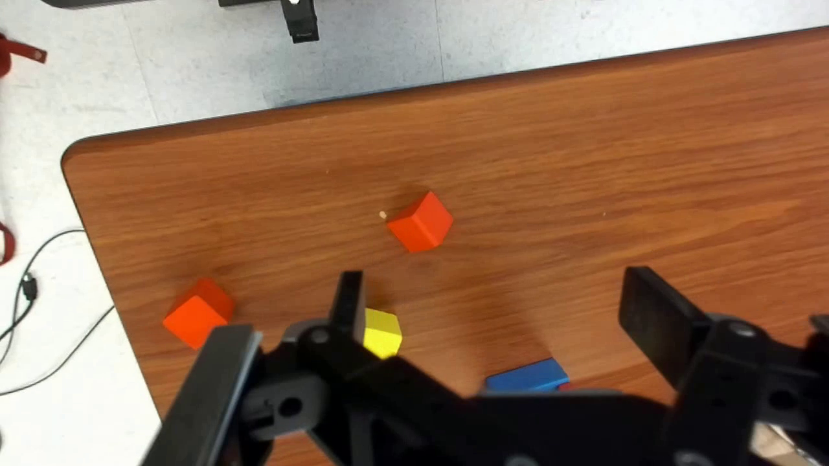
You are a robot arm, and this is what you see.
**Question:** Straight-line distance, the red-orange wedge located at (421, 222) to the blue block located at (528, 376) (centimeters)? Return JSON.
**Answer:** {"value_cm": 16.6}

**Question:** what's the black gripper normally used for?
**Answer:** grabbing and holding things

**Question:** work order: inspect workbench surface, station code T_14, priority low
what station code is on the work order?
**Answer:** T_14

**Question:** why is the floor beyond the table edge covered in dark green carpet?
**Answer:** it isn't, the floor is a pale, whitish hard surface with thin seams.

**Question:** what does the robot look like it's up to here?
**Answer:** it seems to be picking up or sorting small colored blocks on a tabletop.

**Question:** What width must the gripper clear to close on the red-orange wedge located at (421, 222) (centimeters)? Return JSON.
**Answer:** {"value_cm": 3.9}

